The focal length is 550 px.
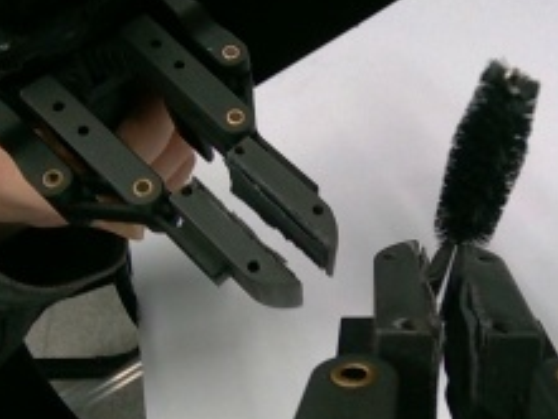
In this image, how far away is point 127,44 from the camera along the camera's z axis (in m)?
0.178

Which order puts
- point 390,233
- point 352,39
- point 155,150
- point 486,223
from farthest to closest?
point 352,39, point 390,233, point 155,150, point 486,223

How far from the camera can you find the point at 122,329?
1.547 m

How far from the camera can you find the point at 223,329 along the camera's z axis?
0.330 m

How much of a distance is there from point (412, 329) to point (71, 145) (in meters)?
0.125

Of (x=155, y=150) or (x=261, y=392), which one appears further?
(x=261, y=392)

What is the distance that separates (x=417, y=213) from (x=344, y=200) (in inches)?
2.23

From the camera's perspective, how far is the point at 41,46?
17.2cm

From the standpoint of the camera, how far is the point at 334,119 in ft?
1.386

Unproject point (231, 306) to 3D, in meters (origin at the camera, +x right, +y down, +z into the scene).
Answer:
(-0.028, 0.059, 0.340)

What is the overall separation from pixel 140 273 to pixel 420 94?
0.788 ft

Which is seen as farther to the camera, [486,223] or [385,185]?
[385,185]

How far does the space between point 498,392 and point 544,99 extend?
0.296 meters

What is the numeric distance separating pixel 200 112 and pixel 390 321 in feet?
0.361

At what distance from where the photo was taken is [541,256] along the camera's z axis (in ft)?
0.806

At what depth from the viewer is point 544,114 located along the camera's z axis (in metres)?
0.311

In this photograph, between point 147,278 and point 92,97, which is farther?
point 147,278

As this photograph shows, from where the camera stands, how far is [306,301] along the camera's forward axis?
0.309 metres

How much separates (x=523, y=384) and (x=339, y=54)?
449 mm

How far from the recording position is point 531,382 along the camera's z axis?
68 mm

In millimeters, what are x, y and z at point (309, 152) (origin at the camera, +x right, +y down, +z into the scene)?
(24, -41, 410)

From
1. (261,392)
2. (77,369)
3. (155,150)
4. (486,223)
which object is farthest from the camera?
(77,369)

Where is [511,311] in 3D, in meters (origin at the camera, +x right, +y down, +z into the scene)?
(0.035, 0.015, 0.077)
